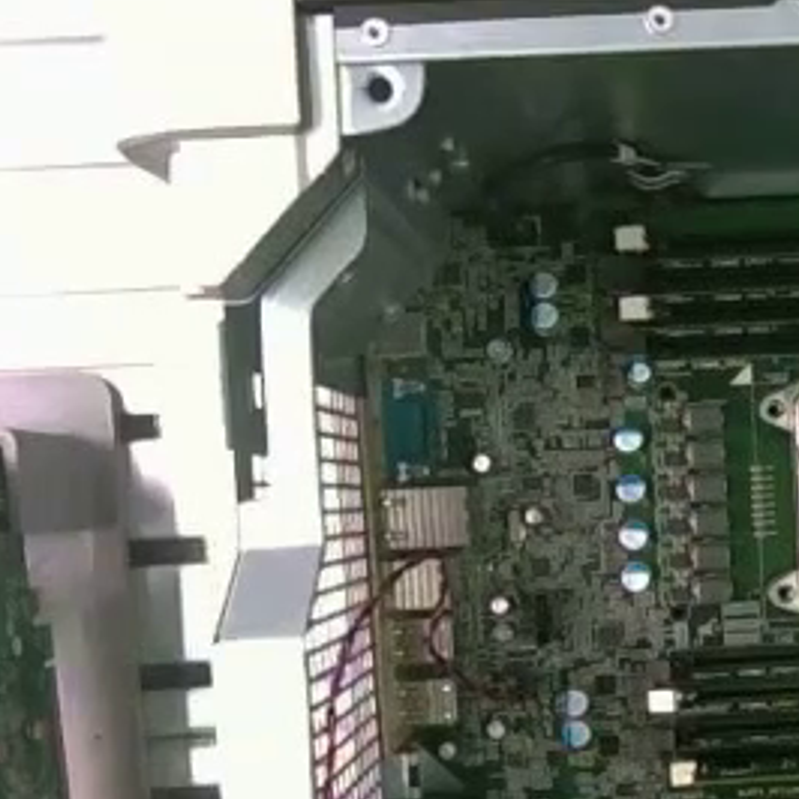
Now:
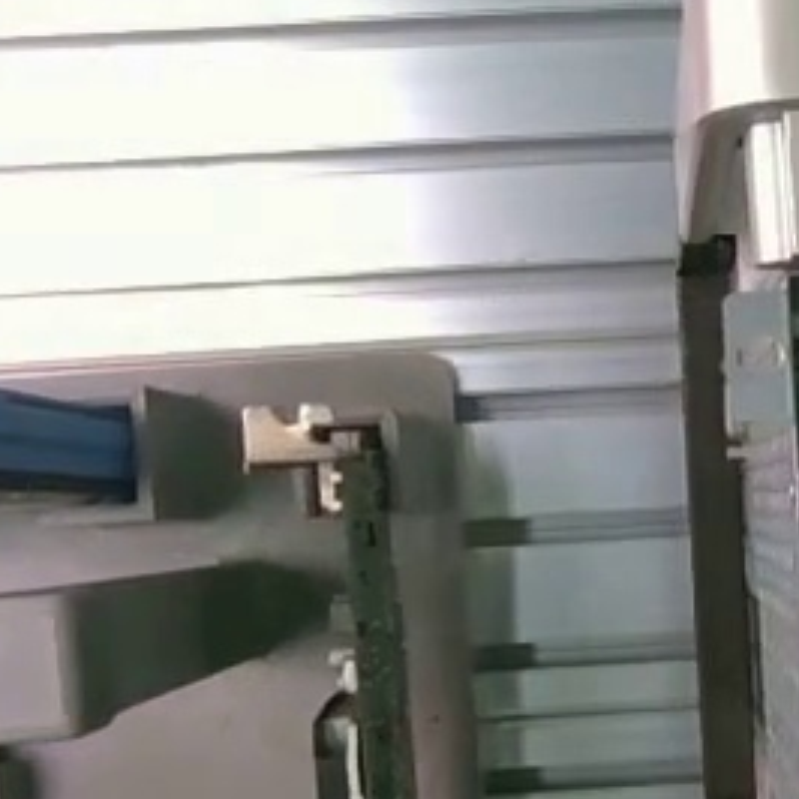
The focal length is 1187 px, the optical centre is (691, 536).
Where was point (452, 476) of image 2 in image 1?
[112, 495]
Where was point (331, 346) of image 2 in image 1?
out of view
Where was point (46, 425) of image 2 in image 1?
out of view
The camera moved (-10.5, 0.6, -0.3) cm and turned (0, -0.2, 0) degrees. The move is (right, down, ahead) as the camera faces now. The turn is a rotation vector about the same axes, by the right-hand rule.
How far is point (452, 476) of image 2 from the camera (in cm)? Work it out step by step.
In image 1: (112, 495)
Lens distortion: small
With the camera's turn undone = (112, 495) rotated by (0, 0.2, 0) degrees = (117, 495)
Shift in x = 117 - 452 = -335 px
Pixels from centre = 117 - 691 = -574 px
Depth = (focal length * move right - pixels from centre * move ahead) / shift = (1187 * (-10.5) - (-574) * (-0.3)) / (-335) = (-12463.5 - 172.2) / (-335) = -12635.7 / (-335) = 37.7 cm
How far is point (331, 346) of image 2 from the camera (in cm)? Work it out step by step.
In image 1: out of view, so can't triangulate
Depth: about 37.4 cm
